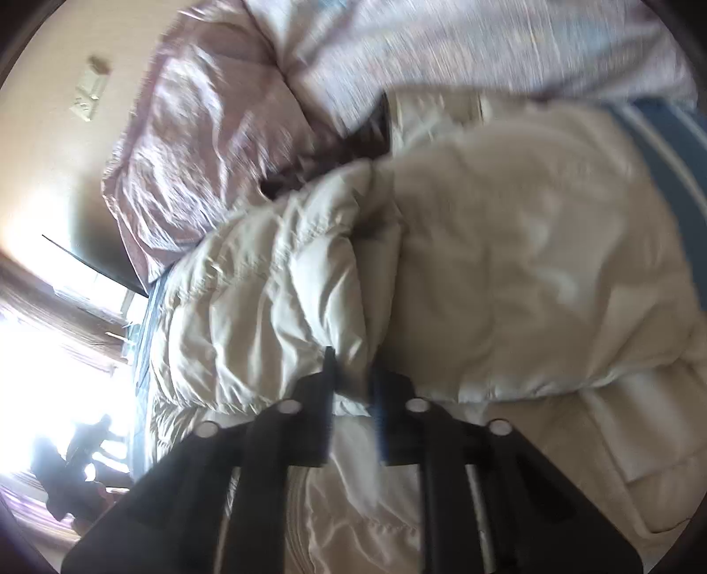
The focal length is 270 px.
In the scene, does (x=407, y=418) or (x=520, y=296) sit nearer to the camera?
(x=407, y=418)

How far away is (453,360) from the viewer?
0.110m

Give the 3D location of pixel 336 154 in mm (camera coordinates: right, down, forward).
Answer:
(-16, -145, 267)

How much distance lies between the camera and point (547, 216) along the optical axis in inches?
3.99

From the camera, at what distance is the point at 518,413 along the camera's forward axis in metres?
0.094

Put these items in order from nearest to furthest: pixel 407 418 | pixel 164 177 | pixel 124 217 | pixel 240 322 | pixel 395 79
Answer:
1. pixel 407 418
2. pixel 240 322
3. pixel 395 79
4. pixel 164 177
5. pixel 124 217

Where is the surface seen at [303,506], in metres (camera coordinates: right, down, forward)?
(-0.027, 0.121, 0.113)

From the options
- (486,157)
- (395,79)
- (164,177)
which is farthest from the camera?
(164,177)

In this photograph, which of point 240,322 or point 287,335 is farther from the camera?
point 240,322

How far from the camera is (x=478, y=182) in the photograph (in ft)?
0.432

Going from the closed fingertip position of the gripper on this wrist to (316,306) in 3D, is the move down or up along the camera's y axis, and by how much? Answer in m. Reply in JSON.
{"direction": "up", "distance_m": 0.029}

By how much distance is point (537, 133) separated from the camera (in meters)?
0.119

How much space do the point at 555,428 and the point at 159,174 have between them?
0.540 m

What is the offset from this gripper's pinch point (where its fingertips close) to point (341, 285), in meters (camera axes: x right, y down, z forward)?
(-0.005, -0.038, -0.019)

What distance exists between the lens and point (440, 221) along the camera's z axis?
136 mm

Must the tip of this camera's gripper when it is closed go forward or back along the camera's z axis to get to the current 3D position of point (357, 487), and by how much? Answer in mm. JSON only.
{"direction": "back", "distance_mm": 20}

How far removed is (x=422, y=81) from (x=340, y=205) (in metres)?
0.196

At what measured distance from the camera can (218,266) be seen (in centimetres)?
19.3

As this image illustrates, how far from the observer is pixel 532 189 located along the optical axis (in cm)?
11.1

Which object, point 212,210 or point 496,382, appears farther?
point 212,210

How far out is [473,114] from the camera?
0.190 m

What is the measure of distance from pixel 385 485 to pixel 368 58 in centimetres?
33.9

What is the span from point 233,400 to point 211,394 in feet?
0.095

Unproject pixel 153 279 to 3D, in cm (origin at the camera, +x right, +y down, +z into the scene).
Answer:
(-50.1, -2.4, 55.1)

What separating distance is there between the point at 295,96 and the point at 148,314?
592 millimetres

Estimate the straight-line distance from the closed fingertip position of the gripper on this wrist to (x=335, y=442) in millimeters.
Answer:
49

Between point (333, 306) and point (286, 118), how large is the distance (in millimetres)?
272
